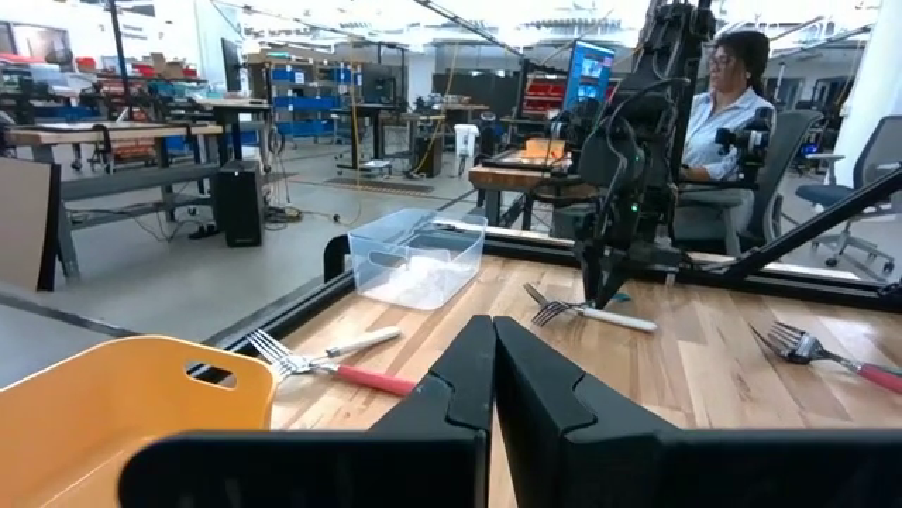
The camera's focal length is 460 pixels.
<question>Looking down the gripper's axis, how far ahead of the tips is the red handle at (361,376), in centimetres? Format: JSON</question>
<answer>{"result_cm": 25.8}</answer>
